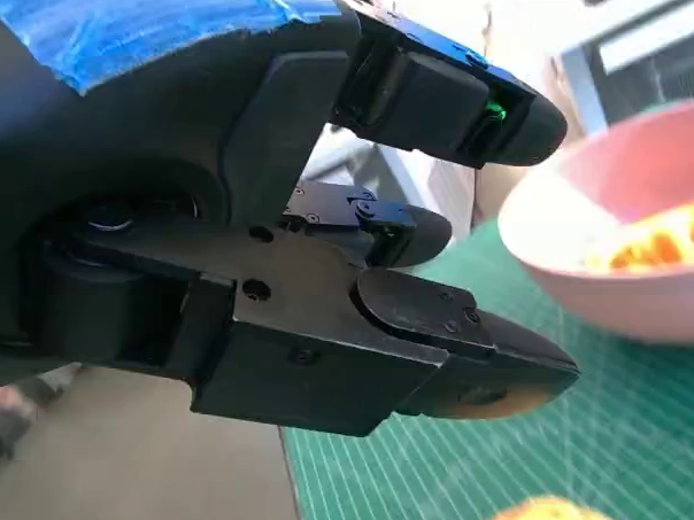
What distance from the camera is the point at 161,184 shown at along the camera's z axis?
0.206 ft

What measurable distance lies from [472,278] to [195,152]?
0.431 metres

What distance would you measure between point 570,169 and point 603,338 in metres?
0.130

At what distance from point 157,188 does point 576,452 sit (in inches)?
11.00

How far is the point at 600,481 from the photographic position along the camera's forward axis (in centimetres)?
23.8

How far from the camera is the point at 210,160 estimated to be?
0.211 feet

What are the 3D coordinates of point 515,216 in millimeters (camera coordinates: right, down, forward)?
(119, -31, 319)

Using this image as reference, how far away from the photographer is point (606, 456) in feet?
0.813

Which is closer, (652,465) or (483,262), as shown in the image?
(652,465)

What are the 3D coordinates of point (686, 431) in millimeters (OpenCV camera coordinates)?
(180, 91, 237)

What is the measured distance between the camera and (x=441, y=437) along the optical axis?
316 mm

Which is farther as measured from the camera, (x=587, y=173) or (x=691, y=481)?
(x=587, y=173)

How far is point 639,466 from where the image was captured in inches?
9.23

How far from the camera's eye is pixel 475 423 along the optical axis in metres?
0.312

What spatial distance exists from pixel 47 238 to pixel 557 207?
13.85 inches

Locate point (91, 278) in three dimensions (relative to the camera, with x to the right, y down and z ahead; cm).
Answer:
(-3.1, 0.2, 5.4)

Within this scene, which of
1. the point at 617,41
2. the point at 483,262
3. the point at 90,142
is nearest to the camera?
the point at 90,142

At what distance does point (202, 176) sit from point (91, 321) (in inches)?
0.98

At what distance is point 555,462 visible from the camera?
260mm

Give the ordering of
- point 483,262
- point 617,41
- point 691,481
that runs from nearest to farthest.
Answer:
point 691,481 → point 483,262 → point 617,41

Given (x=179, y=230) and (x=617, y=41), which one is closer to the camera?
(x=179, y=230)

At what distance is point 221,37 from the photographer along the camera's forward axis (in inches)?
2.16

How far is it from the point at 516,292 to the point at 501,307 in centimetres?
2.1
